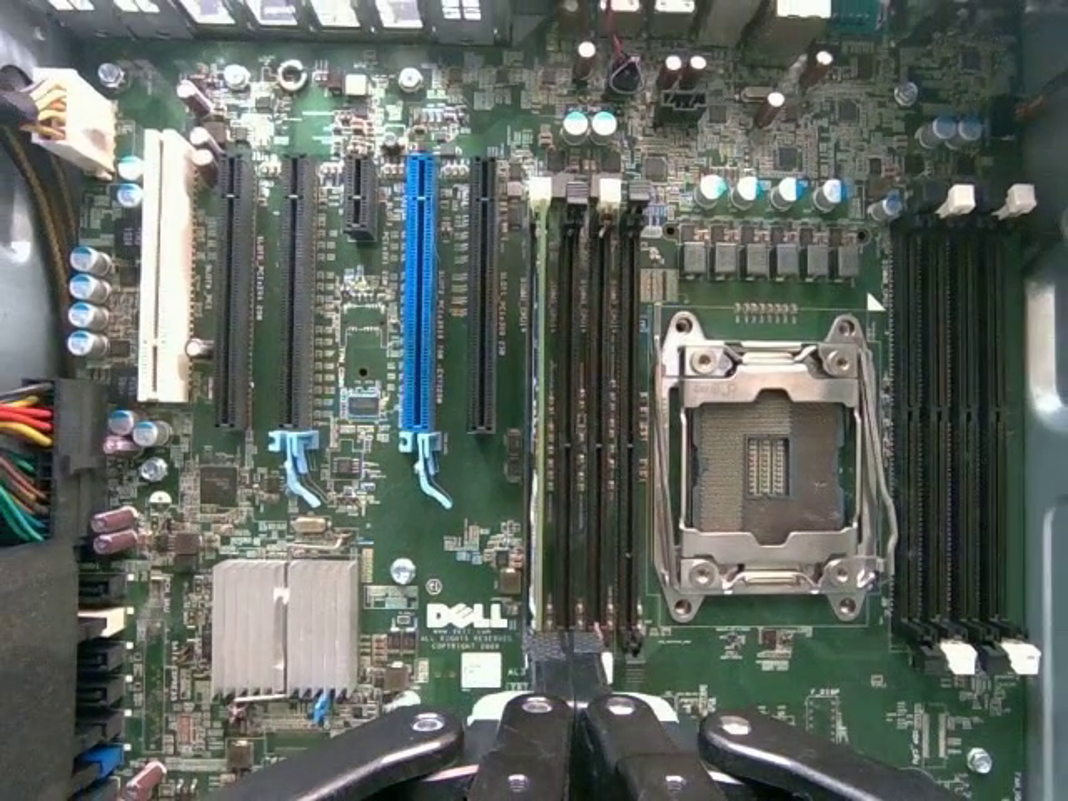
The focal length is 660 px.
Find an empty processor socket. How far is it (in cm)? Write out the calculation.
Location: (768, 453)
Edges: (763, 342), (768, 593)
Apparent span = sqrt((768 - 763)**2 + (593 - 342)**2) = 251 px
Physical span ~ 8.4 cm
Distance = focal length * physical span / apparent span = 660 * 8.4 / 251 = 22.1 cm
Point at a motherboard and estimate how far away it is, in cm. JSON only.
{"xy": [334, 499], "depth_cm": 22.1}
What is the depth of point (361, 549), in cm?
22.1
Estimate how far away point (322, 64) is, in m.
0.225
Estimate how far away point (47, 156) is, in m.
0.207
